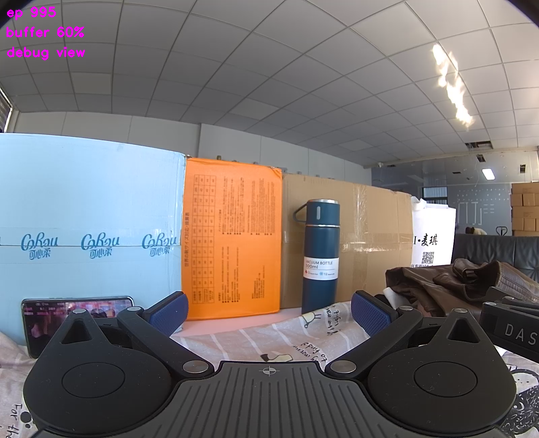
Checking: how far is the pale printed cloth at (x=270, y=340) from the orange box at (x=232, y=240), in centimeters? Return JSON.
{"answer_cm": 18.9}
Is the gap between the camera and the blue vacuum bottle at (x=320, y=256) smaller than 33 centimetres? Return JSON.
{"answer": false}
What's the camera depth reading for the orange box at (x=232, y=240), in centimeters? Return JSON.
{"answer_cm": 43.9}
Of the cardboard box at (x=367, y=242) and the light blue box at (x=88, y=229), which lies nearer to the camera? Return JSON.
{"answer": "light blue box"}
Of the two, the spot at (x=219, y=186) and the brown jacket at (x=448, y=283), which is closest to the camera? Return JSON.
{"answer": "brown jacket at (x=448, y=283)"}
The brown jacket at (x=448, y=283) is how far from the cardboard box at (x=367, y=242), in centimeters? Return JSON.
{"answer_cm": 29.1}
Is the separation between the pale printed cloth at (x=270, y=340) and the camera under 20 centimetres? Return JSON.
{"answer": false}
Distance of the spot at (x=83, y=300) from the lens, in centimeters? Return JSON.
{"answer_cm": 23.9}
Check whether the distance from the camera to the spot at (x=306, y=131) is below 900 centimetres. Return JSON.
{"answer": true}
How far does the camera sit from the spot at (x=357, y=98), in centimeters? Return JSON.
{"answer_cm": 276.2}
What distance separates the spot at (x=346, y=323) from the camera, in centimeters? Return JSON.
{"answer_cm": 38.2}
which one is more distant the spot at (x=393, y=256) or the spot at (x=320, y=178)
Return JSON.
{"answer": "spot at (x=393, y=256)"}
